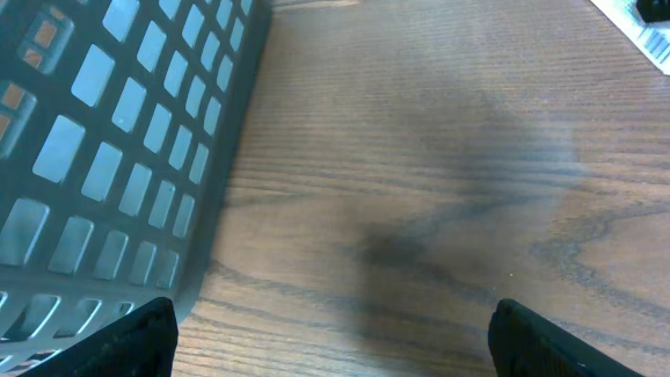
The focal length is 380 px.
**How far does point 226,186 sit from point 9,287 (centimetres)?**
Somewhere around 16.4 centimetres.

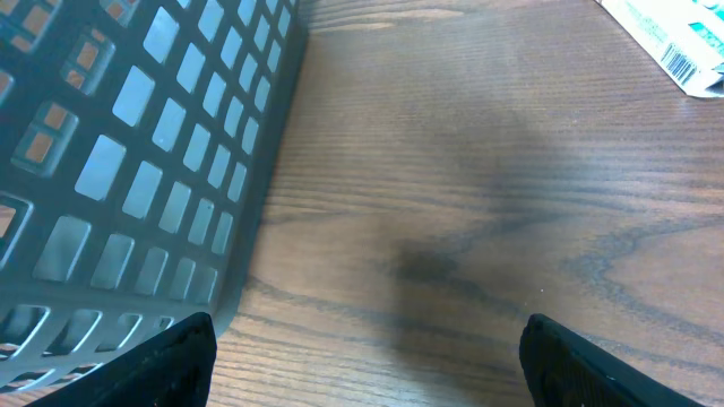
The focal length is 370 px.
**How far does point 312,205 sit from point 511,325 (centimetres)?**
Somewhere around 15.4 centimetres.

